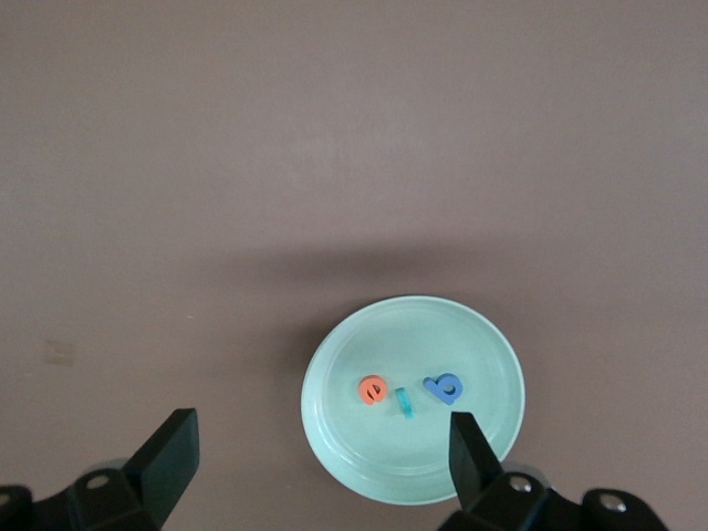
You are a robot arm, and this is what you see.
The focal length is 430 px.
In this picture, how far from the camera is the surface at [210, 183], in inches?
14.4 in
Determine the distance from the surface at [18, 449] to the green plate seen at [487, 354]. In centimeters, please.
45.1 cm
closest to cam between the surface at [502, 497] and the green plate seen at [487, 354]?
the surface at [502, 497]
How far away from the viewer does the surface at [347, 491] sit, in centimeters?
41.2 cm
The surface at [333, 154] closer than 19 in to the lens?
yes
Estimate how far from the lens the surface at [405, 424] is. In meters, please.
0.396 m
